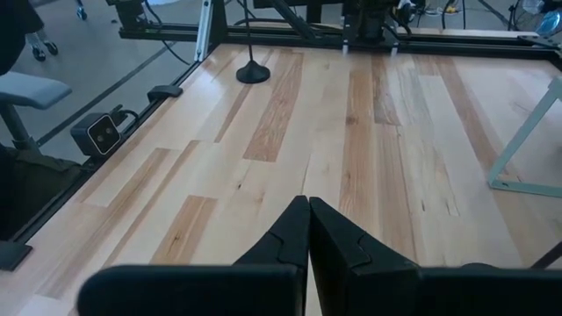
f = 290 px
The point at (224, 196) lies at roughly 33.2 centimeters from the camera.
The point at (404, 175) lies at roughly 35.1 centimeters from the camera.
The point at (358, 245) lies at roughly 6.7 centimeters from the camera.
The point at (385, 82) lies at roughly 52.5 centimeters from the camera.
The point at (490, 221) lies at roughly 29.8 centimeters from the camera.
